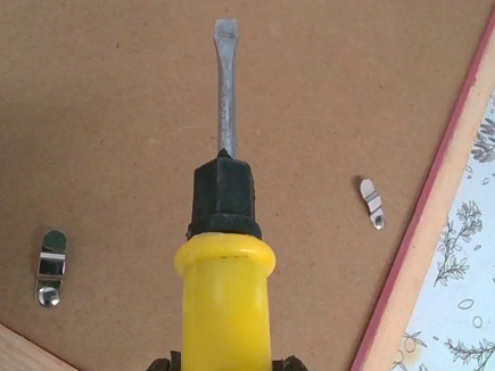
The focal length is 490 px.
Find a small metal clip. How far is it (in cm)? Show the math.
Location: (56, 241)
Opposite edges: (46, 306), (56, 230)
Size in the image = √((56 - 46)² + (306 - 230)²) = 77 px
Real size ≈ 2.4 cm
Depth = focal length × real size / size in the image = 490 × 2.4 / 77 = 15.3 cm
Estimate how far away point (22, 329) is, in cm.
14.8
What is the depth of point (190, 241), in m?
0.09
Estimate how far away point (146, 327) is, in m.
0.16
